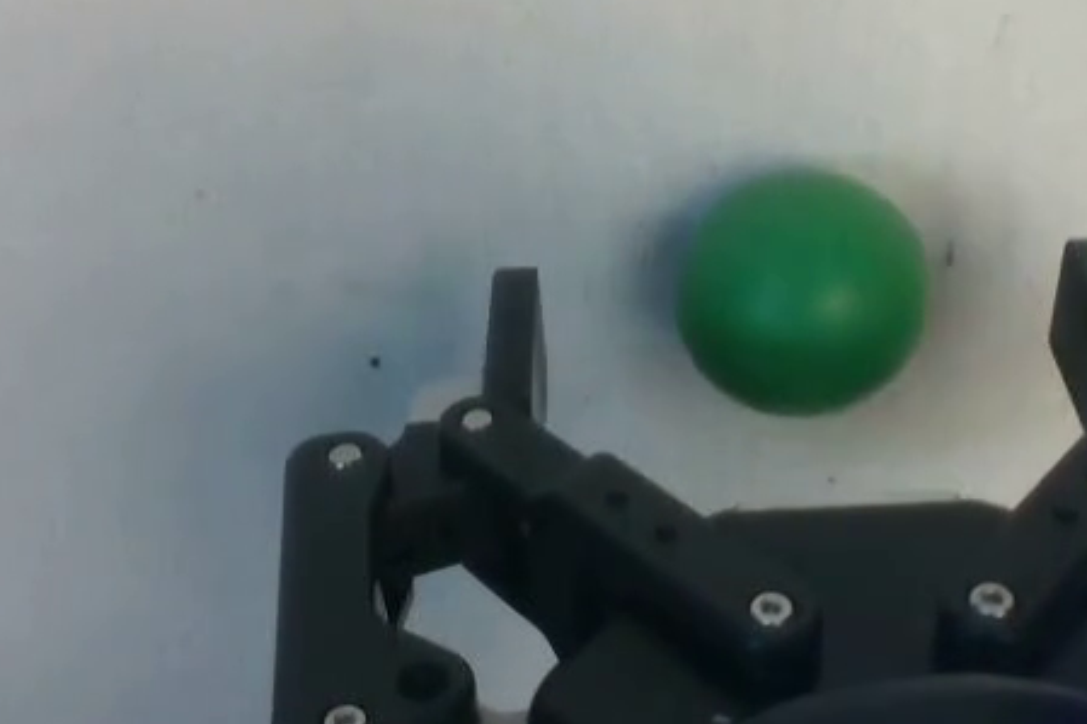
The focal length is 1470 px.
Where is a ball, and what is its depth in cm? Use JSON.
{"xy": [800, 286], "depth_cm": 23.8}
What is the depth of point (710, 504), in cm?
31.4
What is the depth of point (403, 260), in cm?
27.8
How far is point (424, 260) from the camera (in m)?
0.278
